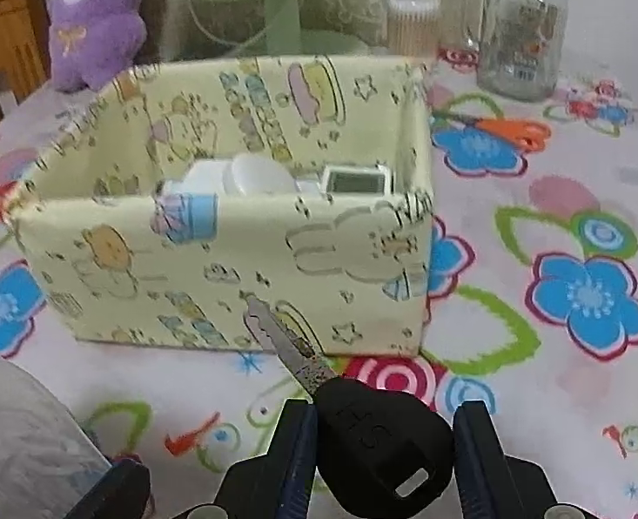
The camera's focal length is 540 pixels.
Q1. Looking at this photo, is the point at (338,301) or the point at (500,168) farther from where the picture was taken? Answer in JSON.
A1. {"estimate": "point at (500,168)"}

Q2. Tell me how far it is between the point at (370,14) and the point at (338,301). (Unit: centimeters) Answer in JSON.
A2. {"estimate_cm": 46.9}

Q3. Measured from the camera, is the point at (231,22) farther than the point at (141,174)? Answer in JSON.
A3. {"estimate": true}

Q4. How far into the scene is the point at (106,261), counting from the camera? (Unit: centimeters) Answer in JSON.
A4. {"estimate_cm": 22.7}

